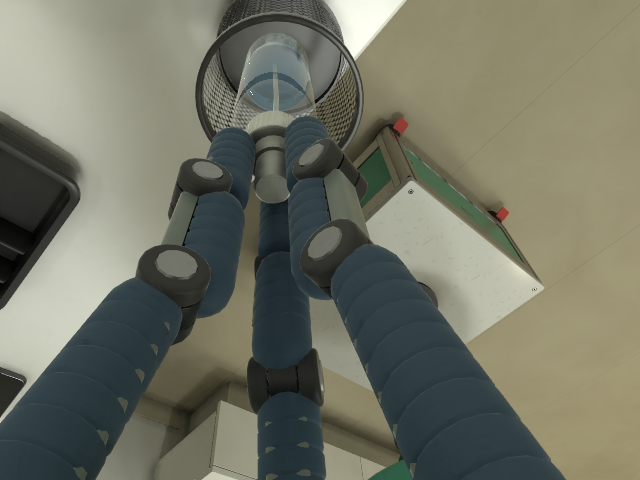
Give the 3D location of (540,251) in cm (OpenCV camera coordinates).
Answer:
(69.7, 3.6, 148.5)

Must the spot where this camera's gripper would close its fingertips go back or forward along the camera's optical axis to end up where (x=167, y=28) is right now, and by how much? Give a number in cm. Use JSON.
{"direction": "forward", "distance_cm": 13.1}

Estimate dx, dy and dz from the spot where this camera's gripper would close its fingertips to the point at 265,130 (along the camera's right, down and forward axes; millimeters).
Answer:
(-4, -17, 5)

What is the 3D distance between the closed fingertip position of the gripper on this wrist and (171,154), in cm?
20.8

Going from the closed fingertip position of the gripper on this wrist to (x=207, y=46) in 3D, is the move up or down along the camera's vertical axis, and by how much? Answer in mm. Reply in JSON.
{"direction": "up", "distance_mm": 102}

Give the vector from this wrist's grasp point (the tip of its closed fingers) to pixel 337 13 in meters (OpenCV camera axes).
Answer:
(0.027, -0.120, 0.132)

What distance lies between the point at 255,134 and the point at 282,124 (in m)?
0.010

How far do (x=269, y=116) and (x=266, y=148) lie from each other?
18 millimetres

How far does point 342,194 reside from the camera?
0.377 feet

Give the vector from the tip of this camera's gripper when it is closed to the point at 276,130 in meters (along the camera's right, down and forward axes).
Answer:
(0.000, -0.017, 0.006)

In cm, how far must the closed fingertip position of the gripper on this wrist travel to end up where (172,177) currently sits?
21.7

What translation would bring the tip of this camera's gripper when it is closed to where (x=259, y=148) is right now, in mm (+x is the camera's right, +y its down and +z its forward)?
(-5, -10, 2)

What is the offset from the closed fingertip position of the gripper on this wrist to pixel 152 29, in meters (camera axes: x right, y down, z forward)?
(-0.089, -0.110, 0.131)

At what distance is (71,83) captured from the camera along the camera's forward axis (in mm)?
312

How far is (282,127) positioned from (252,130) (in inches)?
0.44

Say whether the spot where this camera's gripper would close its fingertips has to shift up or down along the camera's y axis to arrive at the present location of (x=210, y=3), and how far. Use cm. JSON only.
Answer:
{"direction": "up", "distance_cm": 12.3}

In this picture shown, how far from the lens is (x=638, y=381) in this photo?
6.376ft

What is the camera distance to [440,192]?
1.058 m

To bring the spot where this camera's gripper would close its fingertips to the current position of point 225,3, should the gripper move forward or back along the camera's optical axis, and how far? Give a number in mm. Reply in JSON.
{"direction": "forward", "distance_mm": 125}

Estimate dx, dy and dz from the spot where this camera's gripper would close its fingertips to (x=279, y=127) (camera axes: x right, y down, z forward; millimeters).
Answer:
(2, -18, 5)
